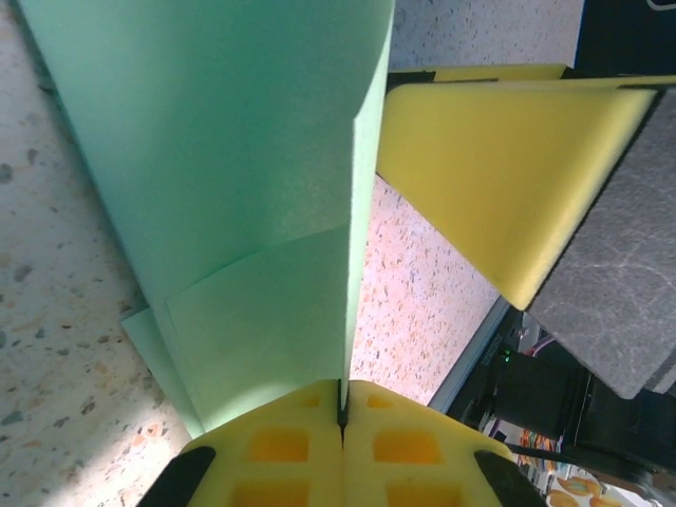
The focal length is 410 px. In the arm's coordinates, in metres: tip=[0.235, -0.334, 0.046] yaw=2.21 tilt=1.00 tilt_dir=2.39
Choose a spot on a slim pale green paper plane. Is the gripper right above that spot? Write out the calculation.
Slim pale green paper plane: pixel (224, 116)
Spot straight below the gripper: (293, 382)
Gap right in the image ≈ -0.016 m
Gap up in the image ≈ 0.062 m
Image right, in the arm's axes = (cos(yaw), sin(yaw)) = (cos(2.21), sin(2.21)) = (-0.597, 0.803)
Image up, in the arm's axes = (-sin(yaw), cos(yaw)) = (-0.803, -0.597)
Move = gap right · image right + gap up · image up = -0.016 · (-0.597, 0.803) + 0.062 · (-0.803, -0.597) = (-0.040, -0.050) m
New position = tip + move = (0.235, -0.334) + (-0.040, -0.050) = (0.195, -0.384) m
Distance to move = √((-0.040)² + (-0.050)²) = 0.064 m
Lined up (within 0.02 m)? 0.064 ≥ 0.02, so no
